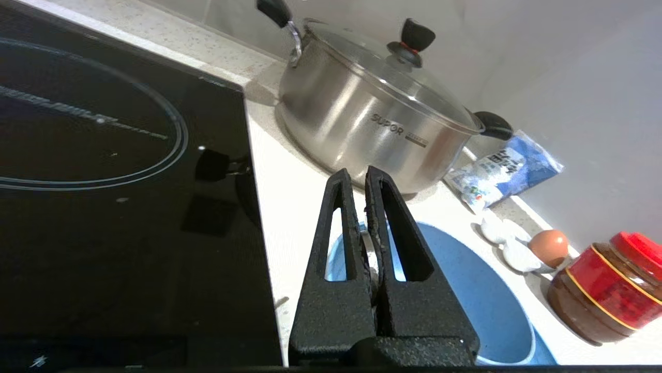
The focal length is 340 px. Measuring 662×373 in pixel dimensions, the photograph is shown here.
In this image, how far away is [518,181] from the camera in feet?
1.82

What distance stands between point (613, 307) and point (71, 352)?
1.570 ft

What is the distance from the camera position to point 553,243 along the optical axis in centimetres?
45.4

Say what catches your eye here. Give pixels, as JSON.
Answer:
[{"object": "glossy black cooktop", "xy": [119, 182]}, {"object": "light blue matte oval plate", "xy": [465, 295]}, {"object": "glass lid", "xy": [394, 73]}]

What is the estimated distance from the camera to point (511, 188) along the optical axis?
1.824 feet

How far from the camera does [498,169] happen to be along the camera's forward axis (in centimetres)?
55.2

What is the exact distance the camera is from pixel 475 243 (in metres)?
0.46

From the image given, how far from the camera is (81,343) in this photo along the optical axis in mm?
144

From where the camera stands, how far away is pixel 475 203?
542mm

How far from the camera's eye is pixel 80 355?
142mm

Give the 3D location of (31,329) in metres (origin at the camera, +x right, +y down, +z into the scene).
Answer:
(-0.126, 0.058, 0.140)

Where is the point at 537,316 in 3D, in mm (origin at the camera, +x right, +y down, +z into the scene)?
(237, 144, 383)
